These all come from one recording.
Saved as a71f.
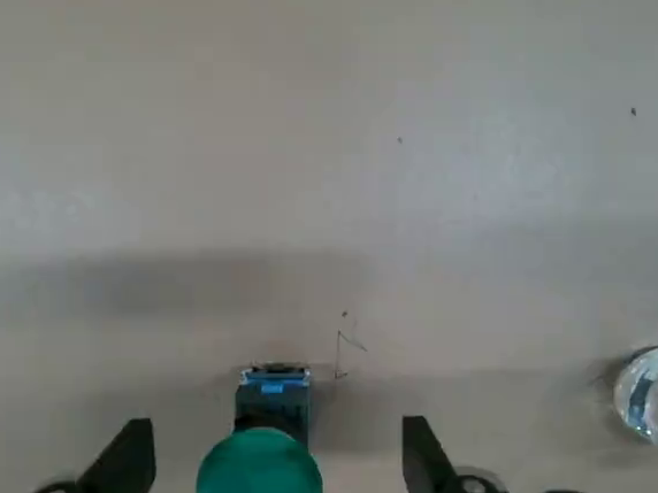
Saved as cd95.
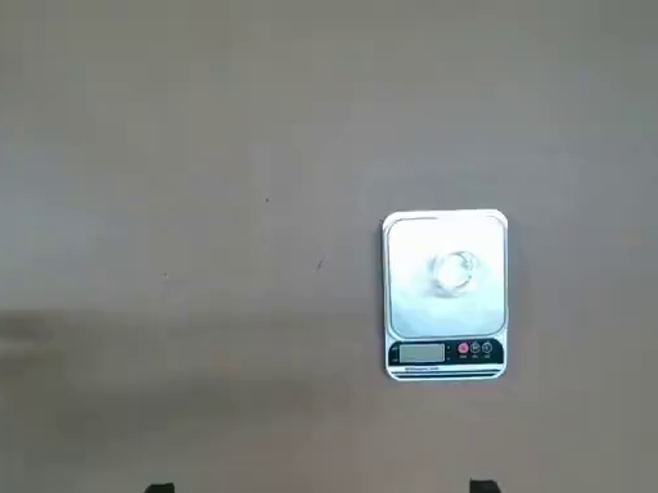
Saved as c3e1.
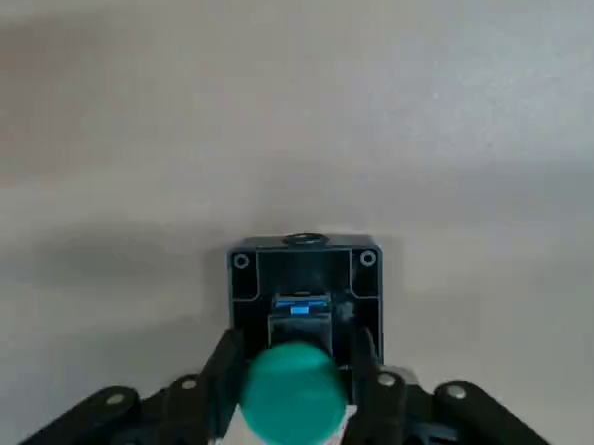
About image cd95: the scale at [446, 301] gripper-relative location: right 114 mm, up 16 mm and forward 431 mm
